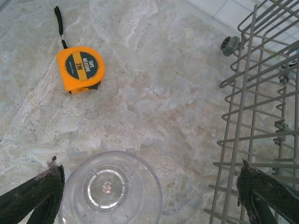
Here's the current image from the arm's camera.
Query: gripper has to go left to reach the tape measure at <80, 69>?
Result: Yes.
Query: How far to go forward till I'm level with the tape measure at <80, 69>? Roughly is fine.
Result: 17 centimeters forward.
